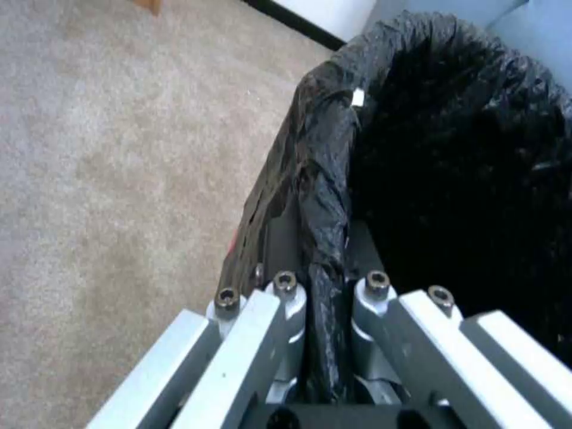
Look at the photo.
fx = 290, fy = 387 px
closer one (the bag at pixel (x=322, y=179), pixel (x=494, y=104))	bag at pixel (x=322, y=179)
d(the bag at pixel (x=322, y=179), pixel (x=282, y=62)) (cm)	101.6
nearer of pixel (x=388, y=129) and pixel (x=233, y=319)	pixel (x=233, y=319)
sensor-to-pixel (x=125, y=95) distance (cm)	60.2
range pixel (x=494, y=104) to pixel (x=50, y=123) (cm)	61.7
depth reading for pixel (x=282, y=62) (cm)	103.0
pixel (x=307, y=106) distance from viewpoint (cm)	10.9
